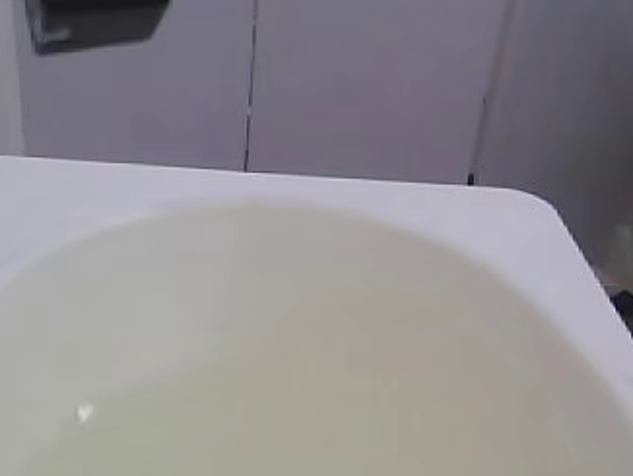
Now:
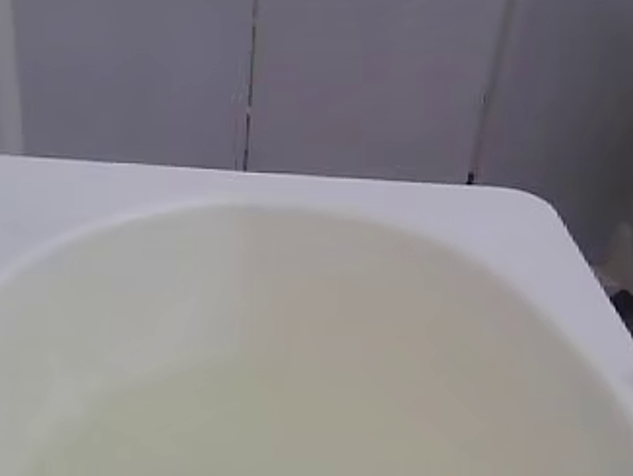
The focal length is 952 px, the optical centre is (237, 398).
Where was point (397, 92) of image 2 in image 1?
[397, 93]
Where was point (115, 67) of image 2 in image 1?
[116, 68]
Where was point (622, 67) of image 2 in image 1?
[622, 68]
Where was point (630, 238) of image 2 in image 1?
[630, 238]
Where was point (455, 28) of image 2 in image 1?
[455, 29]
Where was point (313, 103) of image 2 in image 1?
[313, 105]
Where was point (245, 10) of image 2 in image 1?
[246, 12]
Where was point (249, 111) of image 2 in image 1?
[249, 112]
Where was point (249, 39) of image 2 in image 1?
[249, 41]
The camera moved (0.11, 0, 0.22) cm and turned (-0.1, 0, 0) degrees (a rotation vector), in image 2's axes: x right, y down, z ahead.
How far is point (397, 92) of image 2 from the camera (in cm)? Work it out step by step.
In image 1: (397, 93)
Lens distortion: small
Without the rotation = (397, 93) rotated by (0.1, 0, 0) degrees = (397, 91)
Disparity in y = 91 − 92 = -1 px, too small to triangulate
Depth ≈ 180.6 cm
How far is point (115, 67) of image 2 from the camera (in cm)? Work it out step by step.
In image 1: (116, 68)
Lens distortion: small
Without the rotation = (116, 68) rotated by (0.1, 0, 0) degrees = (116, 66)
Disparity in x = 116 − 115 = 1 px, too small to triangulate
Depth ≈ 168.6 cm
